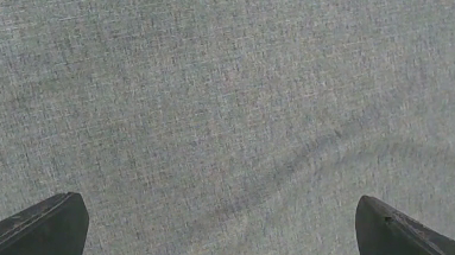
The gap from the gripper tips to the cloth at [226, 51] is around 0.20 m.
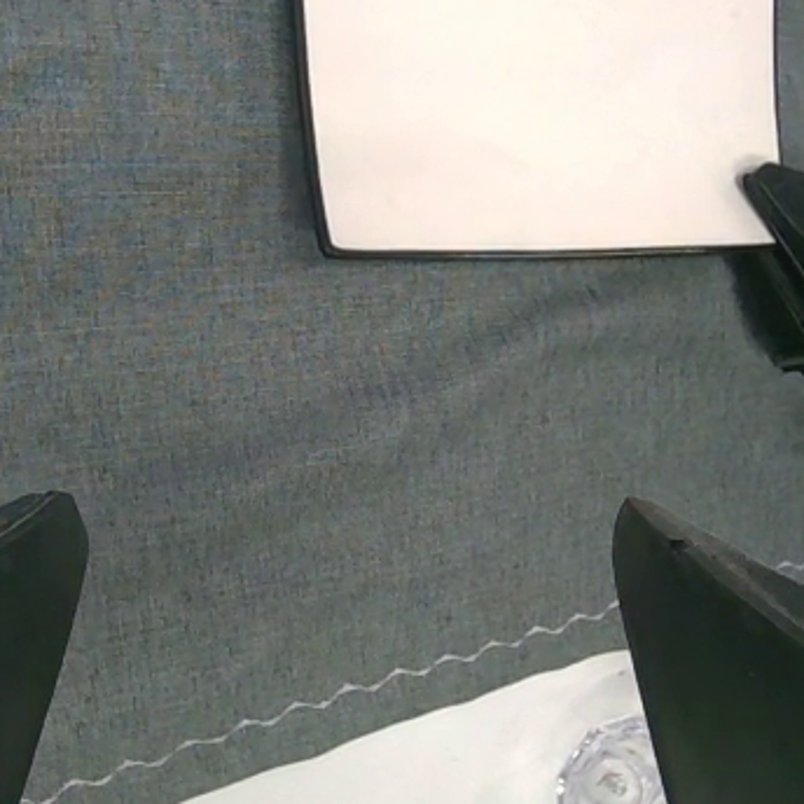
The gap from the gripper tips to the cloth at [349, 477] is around 0.19 m.
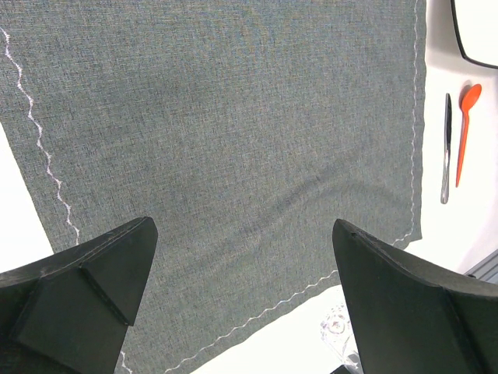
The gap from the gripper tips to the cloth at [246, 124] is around 0.18 m.
